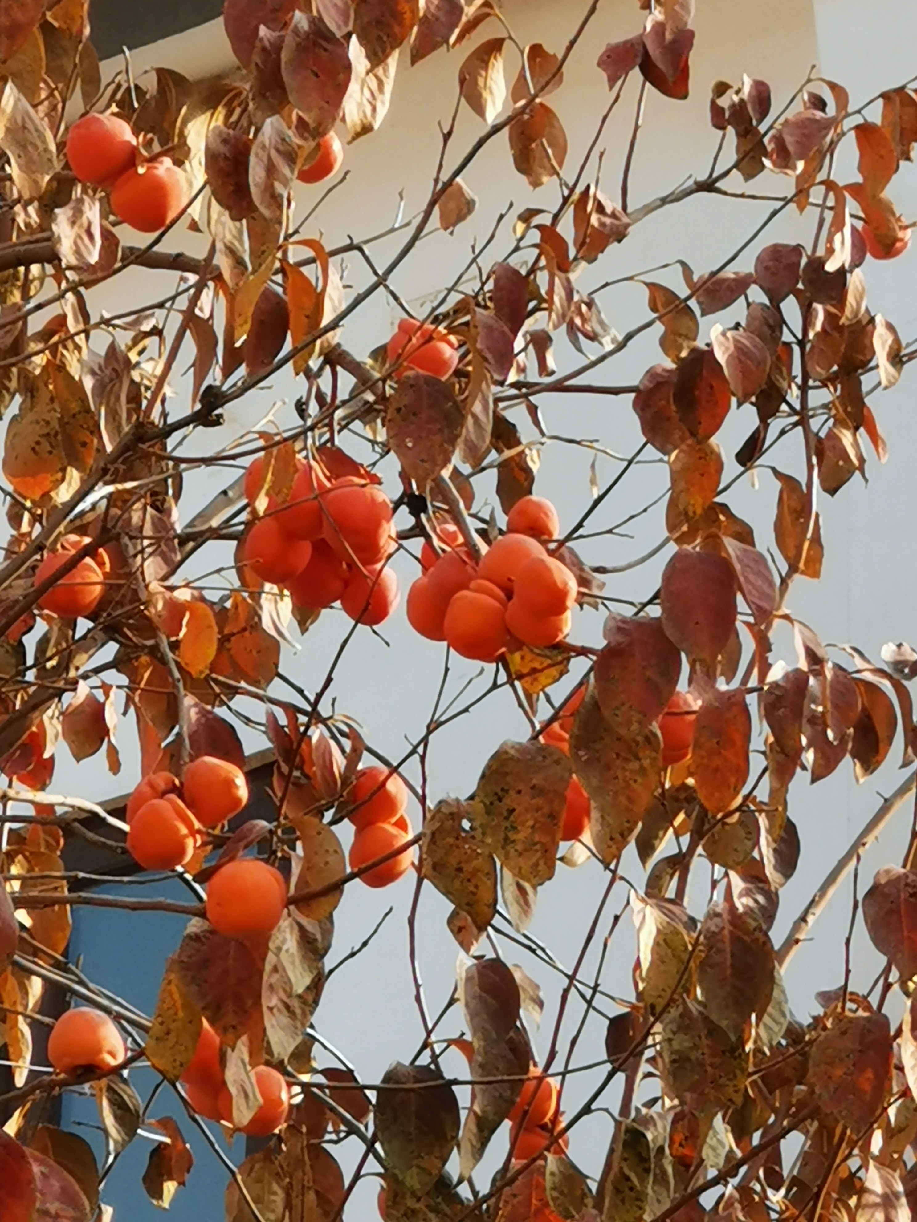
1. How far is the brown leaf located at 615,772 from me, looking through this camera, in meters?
1.6 m
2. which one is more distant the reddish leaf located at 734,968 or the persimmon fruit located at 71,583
The persimmon fruit
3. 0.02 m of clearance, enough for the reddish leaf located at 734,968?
Nope
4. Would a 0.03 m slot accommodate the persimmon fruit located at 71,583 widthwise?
Nope
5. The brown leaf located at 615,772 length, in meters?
0.1 m
